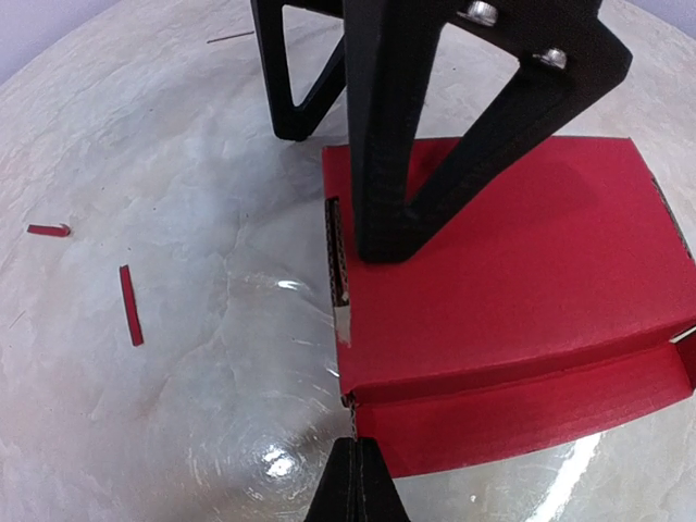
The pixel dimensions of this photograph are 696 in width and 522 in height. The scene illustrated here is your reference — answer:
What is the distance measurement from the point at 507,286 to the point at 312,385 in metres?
0.064

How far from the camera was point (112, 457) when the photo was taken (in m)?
0.102

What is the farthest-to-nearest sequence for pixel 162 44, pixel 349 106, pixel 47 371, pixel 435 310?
pixel 162 44
pixel 47 371
pixel 435 310
pixel 349 106

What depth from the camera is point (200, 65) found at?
0.217 metres

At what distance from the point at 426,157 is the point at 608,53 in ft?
0.228

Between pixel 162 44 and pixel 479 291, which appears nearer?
pixel 479 291

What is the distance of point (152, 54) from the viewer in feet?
0.778

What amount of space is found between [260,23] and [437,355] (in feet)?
0.440

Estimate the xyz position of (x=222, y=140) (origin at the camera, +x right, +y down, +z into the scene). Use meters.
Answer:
(-0.061, -0.059, 0.174)

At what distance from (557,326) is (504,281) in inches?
0.77

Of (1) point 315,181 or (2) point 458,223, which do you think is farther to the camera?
(1) point 315,181

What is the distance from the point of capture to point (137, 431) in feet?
0.352

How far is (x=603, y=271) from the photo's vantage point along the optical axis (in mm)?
98

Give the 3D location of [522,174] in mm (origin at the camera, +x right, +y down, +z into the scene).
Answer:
(57, -29, 115)

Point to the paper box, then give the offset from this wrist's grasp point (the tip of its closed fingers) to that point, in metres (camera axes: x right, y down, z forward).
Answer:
(512, 250), offset (0.045, -0.054, 0.008)

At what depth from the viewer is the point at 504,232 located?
106 mm

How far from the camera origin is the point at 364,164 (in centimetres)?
7.3

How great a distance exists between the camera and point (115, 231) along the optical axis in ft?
0.493
